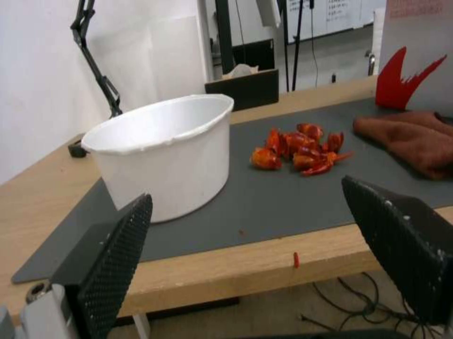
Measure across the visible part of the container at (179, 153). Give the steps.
Physical size ~ 17.2 cm
Opposite edges: (105, 184), (229, 133)
Size in pixels = sqrt((229 - 105)**2 + (184 - 133)**2) = 134 px
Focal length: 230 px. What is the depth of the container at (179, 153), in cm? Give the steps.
Depth = focal length * physical size / size in pixels = 230 * 17.2 / 134 = 29.5 cm
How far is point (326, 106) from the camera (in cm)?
62.8
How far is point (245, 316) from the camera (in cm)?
106.9
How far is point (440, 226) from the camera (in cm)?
7.3
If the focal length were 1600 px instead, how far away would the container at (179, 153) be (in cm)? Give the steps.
Depth = focal length * physical size / size in pixels = 1600 * 17.2 / 134 = 205.4 cm
